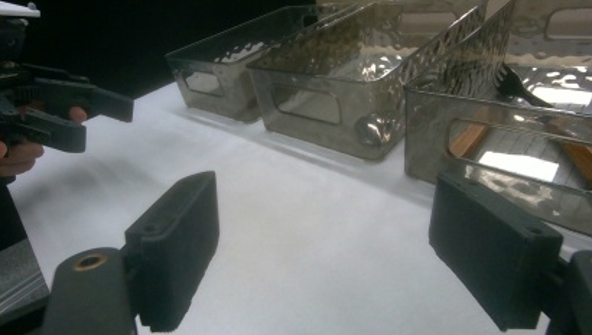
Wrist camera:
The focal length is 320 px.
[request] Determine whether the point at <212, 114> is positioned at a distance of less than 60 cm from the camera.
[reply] yep
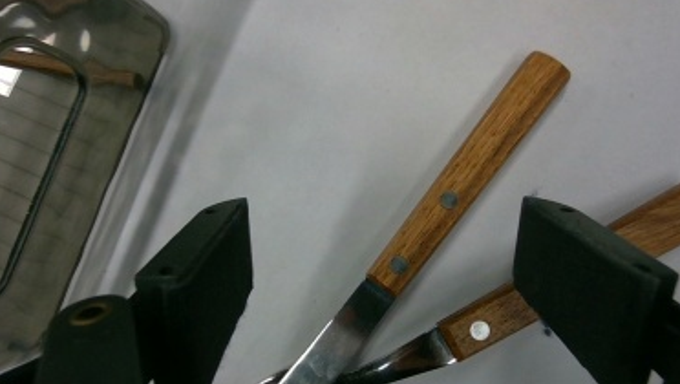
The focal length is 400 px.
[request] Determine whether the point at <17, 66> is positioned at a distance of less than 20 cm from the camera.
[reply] yep
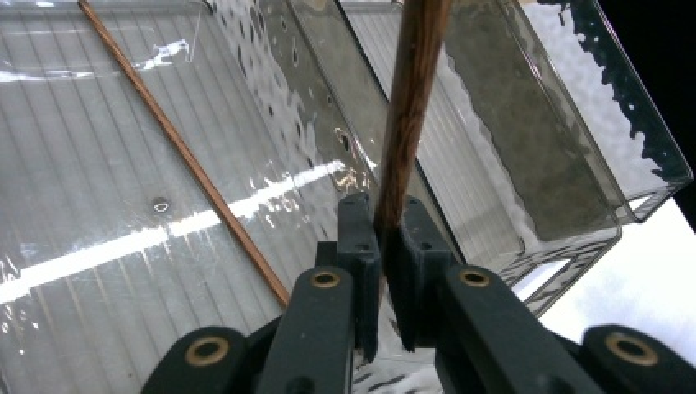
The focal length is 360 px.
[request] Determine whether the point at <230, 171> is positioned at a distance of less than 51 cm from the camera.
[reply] yep
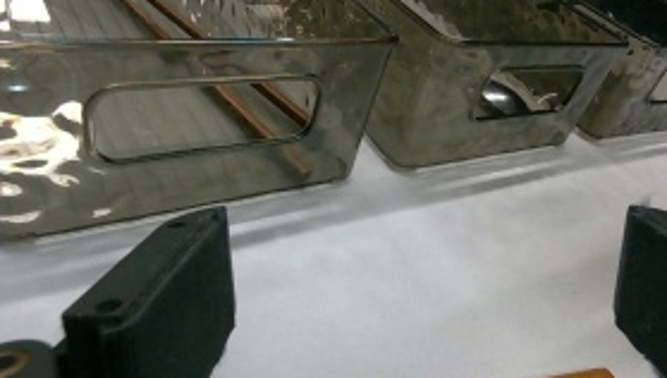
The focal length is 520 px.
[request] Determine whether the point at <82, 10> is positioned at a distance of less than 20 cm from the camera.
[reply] nope
